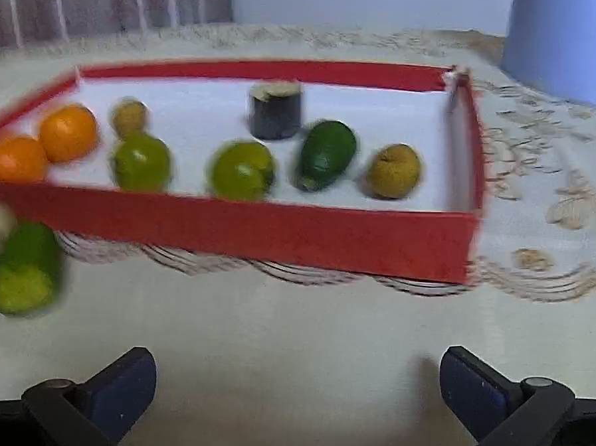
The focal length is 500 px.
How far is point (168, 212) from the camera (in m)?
0.21
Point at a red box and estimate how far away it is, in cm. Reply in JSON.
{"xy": [411, 244], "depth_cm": 19.1}
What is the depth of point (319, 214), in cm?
19.1
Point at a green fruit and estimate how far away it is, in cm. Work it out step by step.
Pixel: (330, 145)
Edge pixels: (301, 147), (347, 168)
Size in pixels = sqrt((347 - 301)**2 + (168 - 147)**2) = 51 px
True size ~ 2.6 cm
Depth = focal length * true size / size in pixels = 500 * 2.6 / 51 = 25.5 cm
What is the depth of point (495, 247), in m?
0.22
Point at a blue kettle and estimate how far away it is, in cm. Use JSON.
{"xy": [581, 37], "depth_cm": 36.9}
